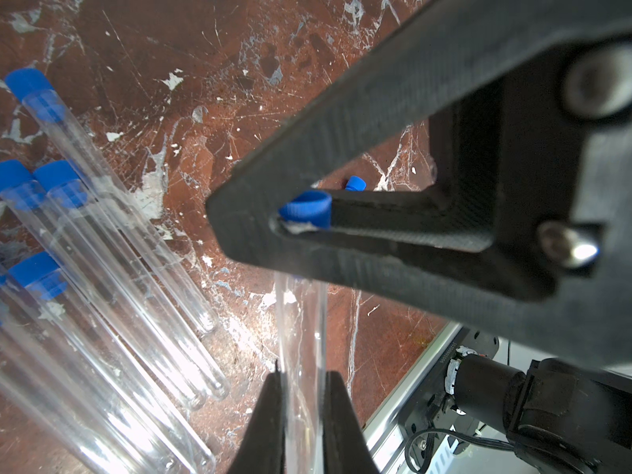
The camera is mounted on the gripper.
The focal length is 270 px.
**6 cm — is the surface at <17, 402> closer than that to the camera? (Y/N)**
N.

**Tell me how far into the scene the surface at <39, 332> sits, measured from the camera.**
~13.0 cm.

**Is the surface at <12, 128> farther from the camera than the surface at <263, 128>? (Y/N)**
N.

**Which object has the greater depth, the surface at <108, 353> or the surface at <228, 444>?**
The surface at <228, 444>.

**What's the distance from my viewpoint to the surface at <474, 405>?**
~29.4 cm.

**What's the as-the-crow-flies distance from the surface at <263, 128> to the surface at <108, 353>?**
~16.9 cm.

